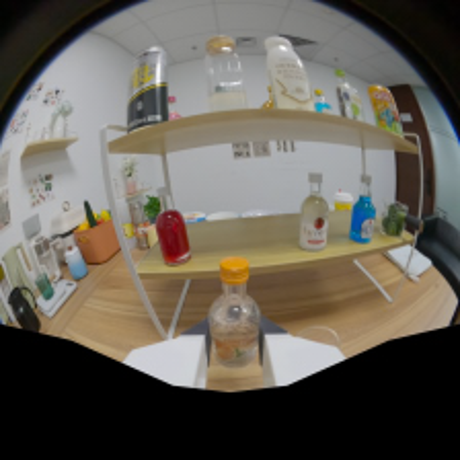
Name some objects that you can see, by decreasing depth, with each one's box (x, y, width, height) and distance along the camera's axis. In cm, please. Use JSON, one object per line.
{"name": "clear glass bottle", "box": [129, 199, 19, 49], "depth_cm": 61.7}
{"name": "brown storage box", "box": [74, 220, 45, 43], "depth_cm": 54.4}
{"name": "clear glass bottle", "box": [168, 97, 13, 22], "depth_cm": 25.5}
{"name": "wooden two-tier shelf", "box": [103, 109, 316, 218], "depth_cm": 25.4}
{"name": "clear glass bottle", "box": [314, 88, 19, 25], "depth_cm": 23.6}
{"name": "red liquid bottle", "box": [156, 187, 35, 78], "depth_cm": 20.9}
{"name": "blue liquid bottle", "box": [349, 175, 27, 69], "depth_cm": 19.7}
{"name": "clear glass bottle", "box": [300, 172, 29, 79], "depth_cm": 19.6}
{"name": "clear glass bottle", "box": [207, 257, 54, 111], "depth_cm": 9.8}

